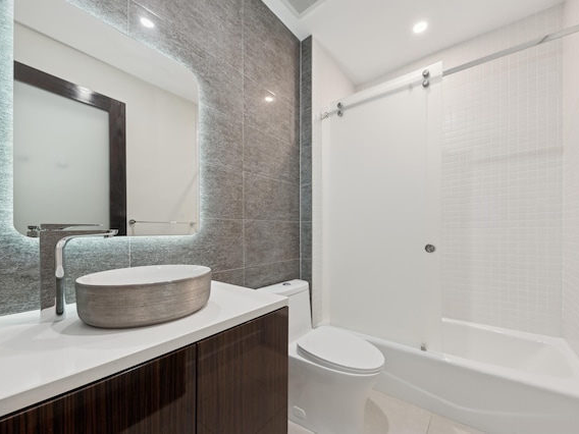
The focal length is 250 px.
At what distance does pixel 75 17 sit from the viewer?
929mm

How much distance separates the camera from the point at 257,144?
160 centimetres

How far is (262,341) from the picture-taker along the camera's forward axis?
809mm

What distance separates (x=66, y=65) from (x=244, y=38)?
0.96m

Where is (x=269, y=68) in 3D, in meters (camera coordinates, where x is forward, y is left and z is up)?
(1.69, 0.13, 1.00)

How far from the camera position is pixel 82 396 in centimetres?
46

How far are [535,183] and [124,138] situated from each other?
8.11 ft

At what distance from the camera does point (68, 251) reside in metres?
0.91

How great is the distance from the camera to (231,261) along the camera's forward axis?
142 cm

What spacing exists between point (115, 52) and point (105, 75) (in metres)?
0.11

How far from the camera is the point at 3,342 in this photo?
60 centimetres

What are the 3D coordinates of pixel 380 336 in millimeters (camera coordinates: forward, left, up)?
(1700, -634, -828)

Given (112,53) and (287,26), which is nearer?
(112,53)

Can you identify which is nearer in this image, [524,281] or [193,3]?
[193,3]

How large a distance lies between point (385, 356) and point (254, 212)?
4.15ft

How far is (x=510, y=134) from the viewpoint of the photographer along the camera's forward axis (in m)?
1.77

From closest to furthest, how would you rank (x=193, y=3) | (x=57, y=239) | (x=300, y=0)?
(x=57, y=239) → (x=193, y=3) → (x=300, y=0)

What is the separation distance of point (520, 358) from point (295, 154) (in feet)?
6.93

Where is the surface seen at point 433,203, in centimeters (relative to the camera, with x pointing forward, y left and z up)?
(147, -87, 8)

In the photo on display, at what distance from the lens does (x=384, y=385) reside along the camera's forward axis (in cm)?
160

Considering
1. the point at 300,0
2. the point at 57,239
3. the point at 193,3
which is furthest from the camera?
the point at 300,0

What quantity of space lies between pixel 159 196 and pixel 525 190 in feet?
7.66
